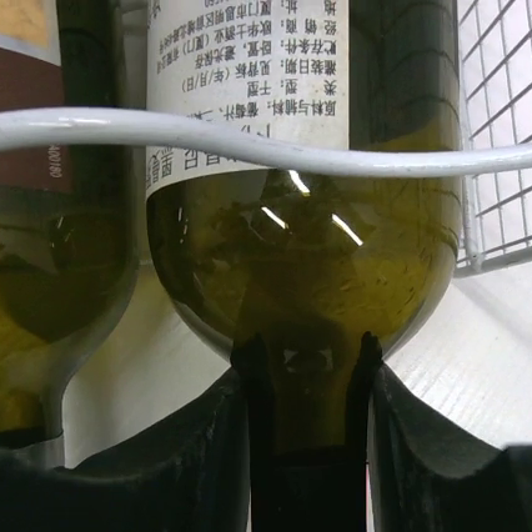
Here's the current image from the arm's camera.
> If the camera image were flipped horizontally, on which side of the bottle at column 33, row 261 would the label at column 257, row 68 appear, left or right?
a: left
b: right
a
> If columns are counted from the image's left edge, is the label at column 257, row 68's column number minus the bottle at column 33, row 261's negative or positive?
a: positive
b: negative
a
> After mirroring the image left-to-right, which would appear higher, the label at column 257, row 68 or the bottle at column 33, row 261?
a: the bottle
b: the label
b
